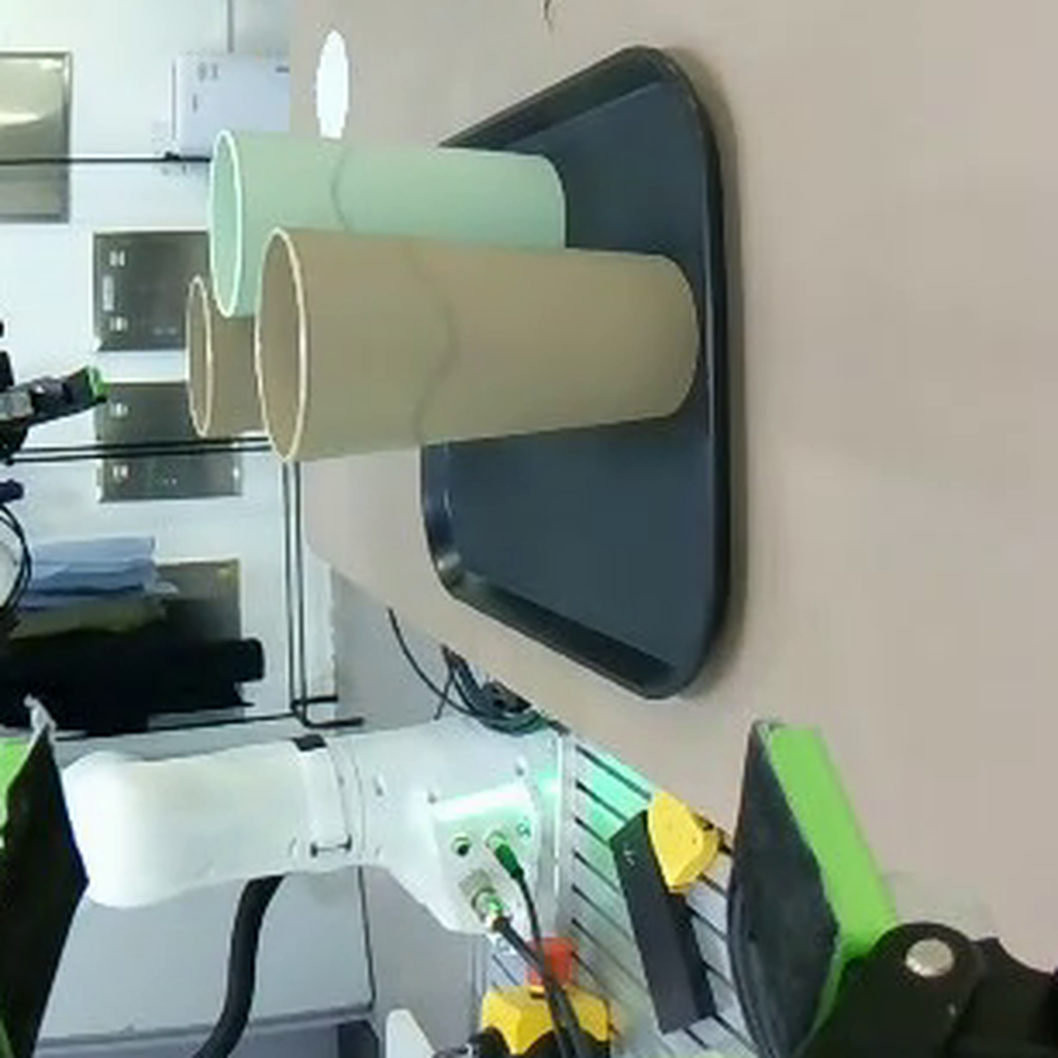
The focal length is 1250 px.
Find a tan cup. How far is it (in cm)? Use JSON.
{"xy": [398, 342], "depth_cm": 42.4}
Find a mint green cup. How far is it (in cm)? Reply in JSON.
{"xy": [277, 180], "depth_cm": 53.1}
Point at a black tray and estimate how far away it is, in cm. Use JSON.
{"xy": [584, 535], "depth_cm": 56.6}
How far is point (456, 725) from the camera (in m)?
1.023
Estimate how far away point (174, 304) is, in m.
4.298
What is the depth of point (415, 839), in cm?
96.2
